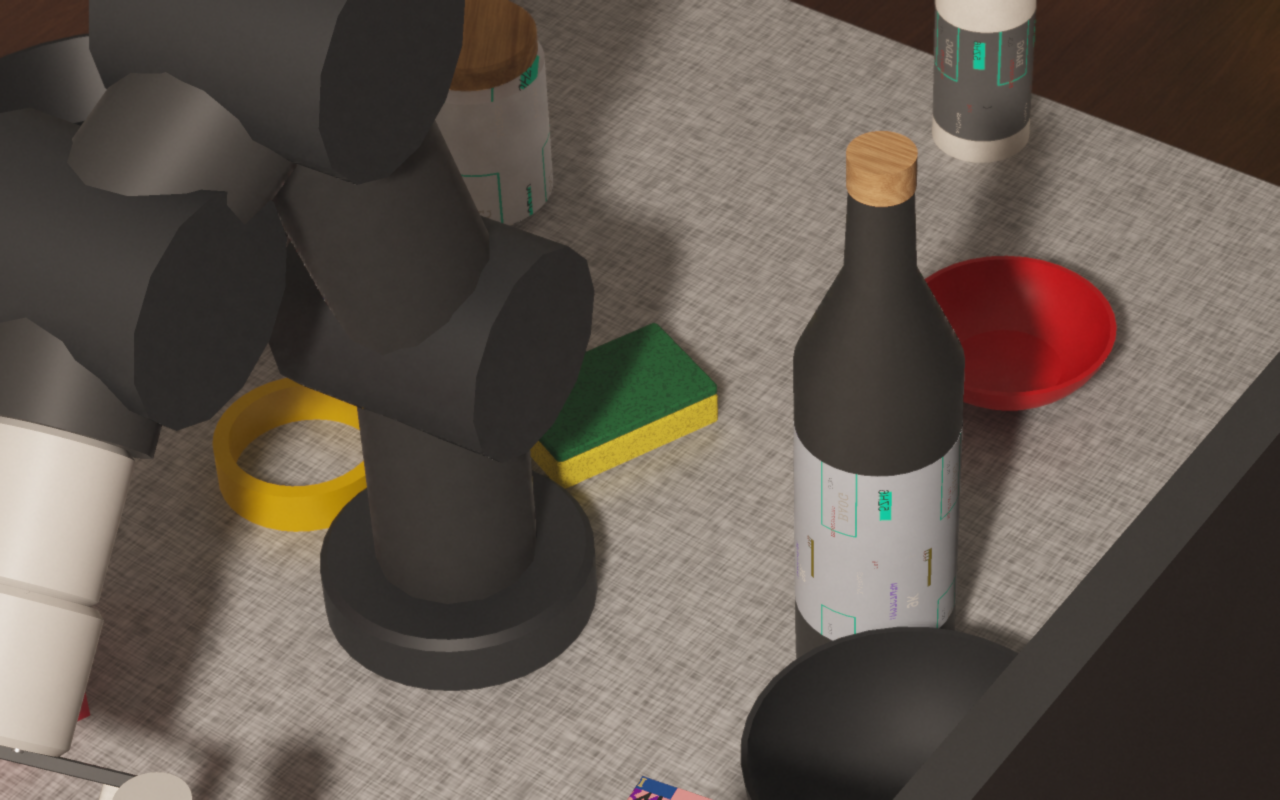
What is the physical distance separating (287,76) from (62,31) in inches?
91.76

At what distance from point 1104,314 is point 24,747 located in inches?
26.36

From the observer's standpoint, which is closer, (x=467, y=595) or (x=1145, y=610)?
(x=1145, y=610)

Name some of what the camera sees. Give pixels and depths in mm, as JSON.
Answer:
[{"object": "bottle", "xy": [877, 423], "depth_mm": 1437}]

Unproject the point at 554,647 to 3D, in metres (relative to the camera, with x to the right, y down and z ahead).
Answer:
(-0.041, 0.118, 1.580)

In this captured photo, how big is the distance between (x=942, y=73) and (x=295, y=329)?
50.6 cm

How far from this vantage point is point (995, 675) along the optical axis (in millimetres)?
1509

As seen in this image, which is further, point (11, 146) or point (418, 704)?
point (418, 704)

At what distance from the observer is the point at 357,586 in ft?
5.191

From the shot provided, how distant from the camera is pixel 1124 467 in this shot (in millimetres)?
1675

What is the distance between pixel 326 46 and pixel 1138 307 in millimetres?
655

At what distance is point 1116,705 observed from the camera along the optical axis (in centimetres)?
110.1

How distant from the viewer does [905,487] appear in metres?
1.464

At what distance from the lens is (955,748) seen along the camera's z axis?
3.392 ft

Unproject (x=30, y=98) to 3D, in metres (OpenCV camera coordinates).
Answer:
(-0.352, -0.174, 1.906)

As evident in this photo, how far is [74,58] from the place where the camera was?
1.912 meters

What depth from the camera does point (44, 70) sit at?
6.259ft

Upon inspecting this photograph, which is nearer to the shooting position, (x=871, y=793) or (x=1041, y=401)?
(x=871, y=793)
